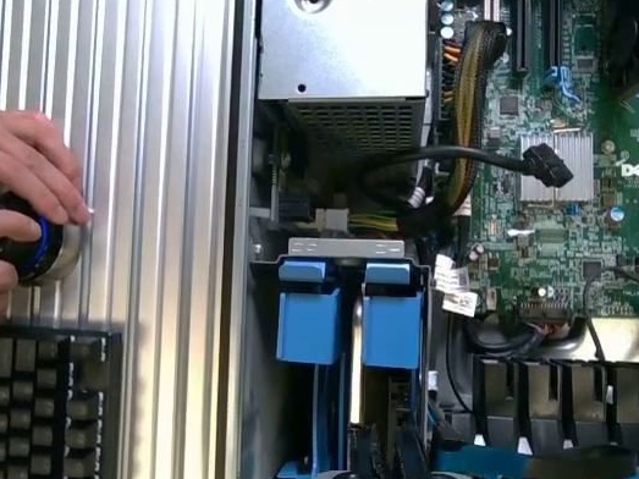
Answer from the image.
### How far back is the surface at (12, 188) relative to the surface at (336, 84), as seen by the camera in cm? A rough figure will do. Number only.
15

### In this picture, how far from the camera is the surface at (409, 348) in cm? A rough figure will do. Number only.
18

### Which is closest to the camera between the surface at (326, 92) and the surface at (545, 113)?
surface at (326, 92)

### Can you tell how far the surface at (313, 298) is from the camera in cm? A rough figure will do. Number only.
18

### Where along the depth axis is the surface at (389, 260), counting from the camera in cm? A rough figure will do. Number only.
18

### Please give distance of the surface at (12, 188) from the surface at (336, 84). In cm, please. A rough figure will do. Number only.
26

